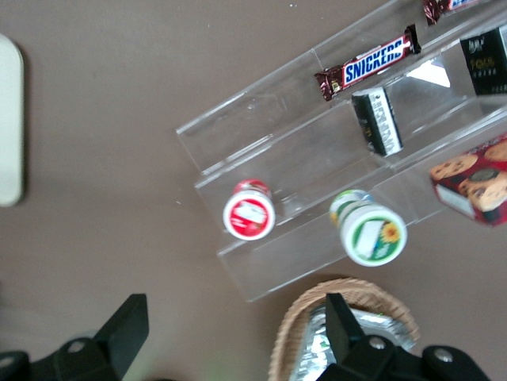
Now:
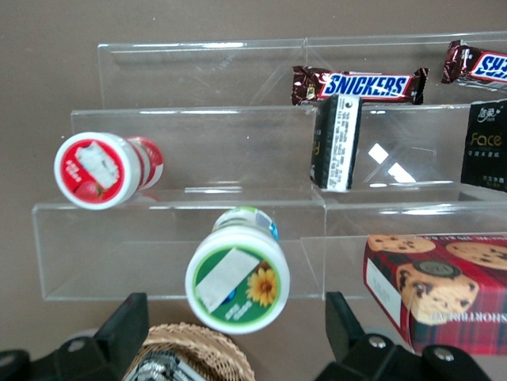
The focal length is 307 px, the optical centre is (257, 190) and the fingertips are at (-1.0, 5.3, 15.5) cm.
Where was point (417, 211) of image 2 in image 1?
[455, 138]
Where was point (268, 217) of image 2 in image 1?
[361, 191]
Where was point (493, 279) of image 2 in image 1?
out of view
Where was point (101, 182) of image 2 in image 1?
[257, 221]
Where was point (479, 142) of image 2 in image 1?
[478, 66]
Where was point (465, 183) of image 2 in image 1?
[481, 95]
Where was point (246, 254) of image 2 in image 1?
[373, 221]
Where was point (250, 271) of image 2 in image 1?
[380, 228]
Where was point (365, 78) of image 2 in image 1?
[370, 56]
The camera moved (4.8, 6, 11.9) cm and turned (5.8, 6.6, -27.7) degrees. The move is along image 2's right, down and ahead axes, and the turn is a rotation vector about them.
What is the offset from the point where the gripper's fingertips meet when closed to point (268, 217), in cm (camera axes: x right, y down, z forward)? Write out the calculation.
Match in image 1: (361, 191)
Lens distortion: small
With the camera's turn undone = (361, 191) rotated by (-5.8, -6.6, 27.7) degrees = (306, 260)
Disparity in y = 260 − 217 = 43 px
Pixels from centre = 260 − 190 = 70 px
Depth = (focal length × move down − pixels from centre × move ahead) / disparity = (307 × 6 − 70 × 11.9) / 43 = (1842 − 833) / 43 = 1009 / 43 = 23.5 cm
Right of the camera = (x − centre x) × depth / focal length = (268 − 257) × 23.5 / 307 = 0.8 cm
Down from the camera = (y − centre y) × depth / focal length = (217 − 190) × 23.5 / 307 = 2.1 cm
Offset = (right, down, depth) − fingertips = (0.8, 2.1, 23.5) − (-1.0, 5.3, 15.5) = (1.8, -3.2, 8.0) cm
Between the fingers? no
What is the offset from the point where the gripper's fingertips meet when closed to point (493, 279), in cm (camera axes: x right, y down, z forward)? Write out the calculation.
Match in image 1: out of view, so can't triangulate
Depth by eye ≈ 16.3 cm
Right of the camera ≈ 12.8 cm
Down from the camera ≈ 4.7 cm
Offset = (right, down, depth) − fingertips = (12.8, 4.7, 16.3) − (-1.0, 5.3, 15.5) = (13.8, -0.6, 0.8) cm
Between the fingers? no
